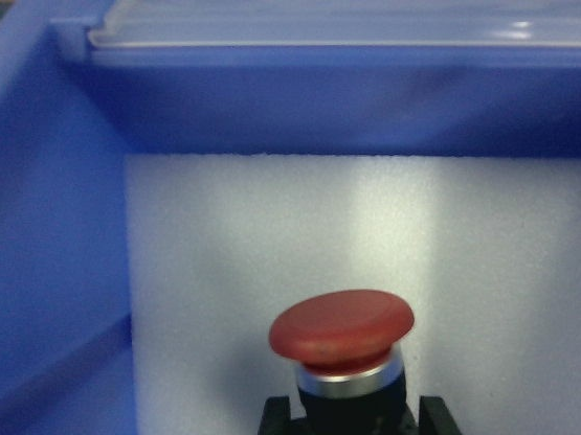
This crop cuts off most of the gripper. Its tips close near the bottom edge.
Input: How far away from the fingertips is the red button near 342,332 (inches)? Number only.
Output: 1.8
